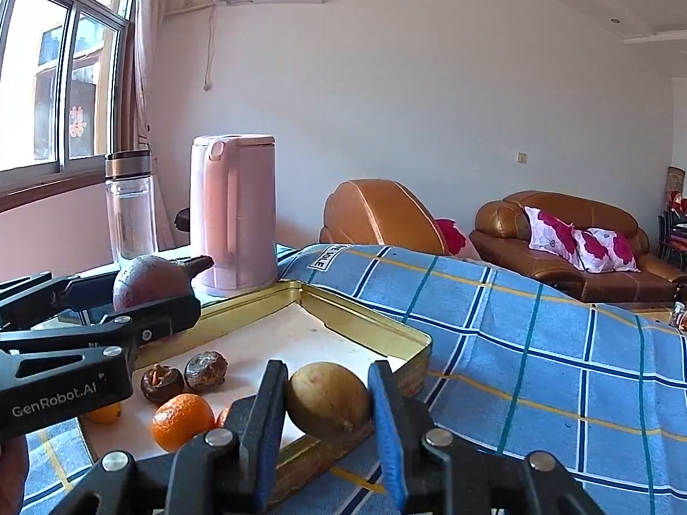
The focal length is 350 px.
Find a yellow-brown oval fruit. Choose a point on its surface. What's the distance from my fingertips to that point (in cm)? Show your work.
Where the fingertips would meet: pixel (327, 376), depth ≈ 12.9 cm
Yellow-brown oval fruit: pixel (328, 401), depth ≈ 10.3 cm
Forward = object depth - fingertip depth = 10.3 - 12.9 = -2.6 cm
Right of the fingertips ≈ 0.0 cm
Down from the fingertips ≈ 0.0 cm
Distance = √(forward² + right² + down²) = √((-2.6)² + 0.0² + 0.0²) = 2.6 cm
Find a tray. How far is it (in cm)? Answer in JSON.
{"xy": [284, 314], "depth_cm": 41.9}
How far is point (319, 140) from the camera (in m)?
2.38
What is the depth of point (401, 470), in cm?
6.7
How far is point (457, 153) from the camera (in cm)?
244.4
